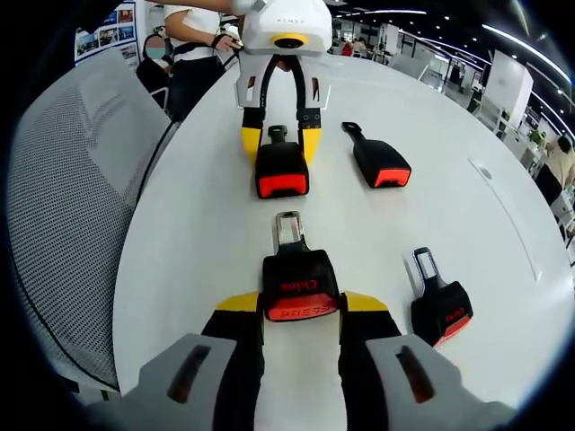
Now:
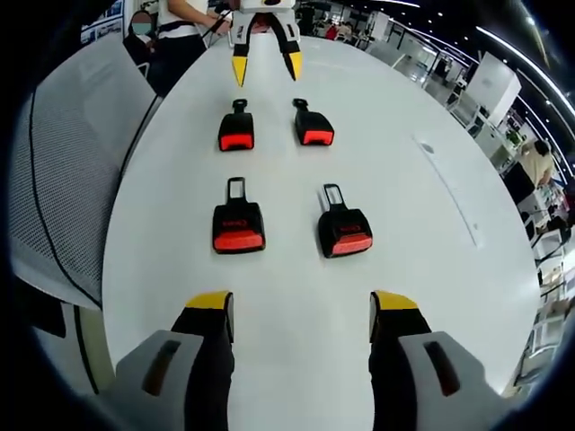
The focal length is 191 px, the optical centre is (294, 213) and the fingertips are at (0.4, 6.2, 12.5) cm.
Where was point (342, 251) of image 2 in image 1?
[444, 342]
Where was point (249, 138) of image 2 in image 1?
[301, 180]
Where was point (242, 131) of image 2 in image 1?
[290, 170]
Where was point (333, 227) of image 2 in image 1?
[438, 317]
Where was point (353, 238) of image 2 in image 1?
[457, 325]
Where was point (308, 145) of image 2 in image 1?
[379, 187]
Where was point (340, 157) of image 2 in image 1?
[418, 201]
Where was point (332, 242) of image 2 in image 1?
[436, 337]
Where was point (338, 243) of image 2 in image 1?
[442, 337]
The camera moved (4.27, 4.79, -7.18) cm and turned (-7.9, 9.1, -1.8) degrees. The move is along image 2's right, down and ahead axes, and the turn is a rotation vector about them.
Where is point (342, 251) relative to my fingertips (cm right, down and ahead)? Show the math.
In image 1: (444, 342)
Lens distortion: too large to triangulate
Depth ≈ 18.3 cm
Right of the camera ≈ 4.8 cm
Down from the camera ≈ 3.8 cm
From the fingertips = (right, down, depth) − fingertips = (4.8, 3.8, 18.3) − (0.4, 6.2, 12.5) = (4.4, -2.4, 5.8) cm
Would closing now pinch that exact spot? no
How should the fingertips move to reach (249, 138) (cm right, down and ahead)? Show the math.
In image 1: (301, 180)
Lens distortion: too large to triangulate
Depth ≈ 24.2 cm
Right of the camera ≈ -6.2 cm
Down from the camera ≈ -10.3 cm
From the fingertips = (right, down, depth) − fingertips = (-6.2, -10.3, 24.2) − (0.4, 6.2, 12.5) = (-6.6, -16.5, 11.7) cm
Would closing now pinch that exact spot? no
